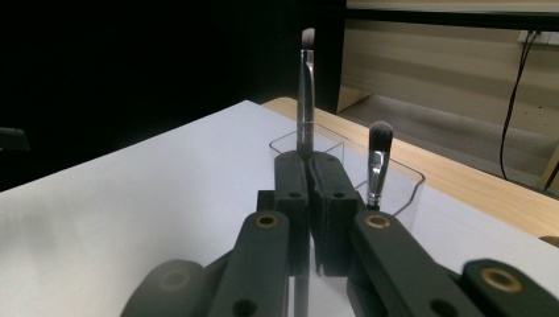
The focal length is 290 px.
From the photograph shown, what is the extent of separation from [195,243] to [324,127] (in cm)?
32.4

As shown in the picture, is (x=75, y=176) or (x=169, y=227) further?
(x=75, y=176)

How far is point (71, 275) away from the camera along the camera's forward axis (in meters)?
0.292

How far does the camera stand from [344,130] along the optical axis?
1.702 ft

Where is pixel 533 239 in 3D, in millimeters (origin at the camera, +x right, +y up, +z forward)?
(240, -77, 269)

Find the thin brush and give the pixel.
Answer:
(305, 93)

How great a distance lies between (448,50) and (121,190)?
134.1 centimetres

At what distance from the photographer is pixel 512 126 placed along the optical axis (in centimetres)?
116.7

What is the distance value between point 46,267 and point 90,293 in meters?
0.075

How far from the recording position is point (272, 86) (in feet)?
3.549

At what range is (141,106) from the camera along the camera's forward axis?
31.05 inches

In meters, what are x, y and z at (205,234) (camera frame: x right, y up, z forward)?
(-0.083, -0.086, 0.320)

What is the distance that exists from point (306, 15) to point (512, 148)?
1.096 meters

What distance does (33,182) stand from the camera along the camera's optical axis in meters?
0.445

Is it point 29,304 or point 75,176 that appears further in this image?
point 75,176

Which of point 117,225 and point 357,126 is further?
point 357,126

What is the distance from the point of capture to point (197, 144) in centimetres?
48.9

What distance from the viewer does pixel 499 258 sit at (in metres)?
0.257
